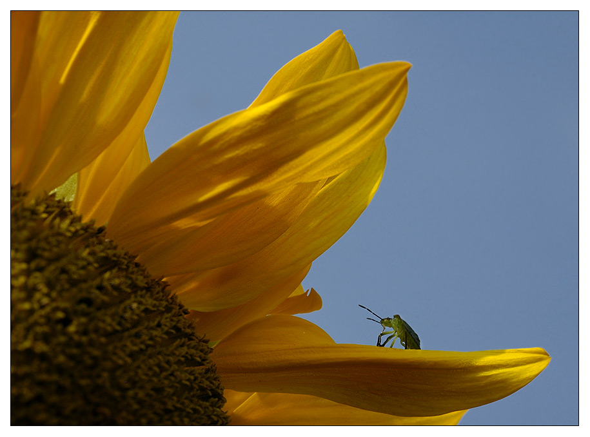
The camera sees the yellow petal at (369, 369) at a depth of 17.3 centimetres.
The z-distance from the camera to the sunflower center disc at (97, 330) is 14.4 centimetres.
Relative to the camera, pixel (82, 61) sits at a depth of 15.3 centimetres.
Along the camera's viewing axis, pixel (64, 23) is 15.0 centimetres out.
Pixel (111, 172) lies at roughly 17.0 centimetres from the camera.
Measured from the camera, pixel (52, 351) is 13.7 centimetres away.
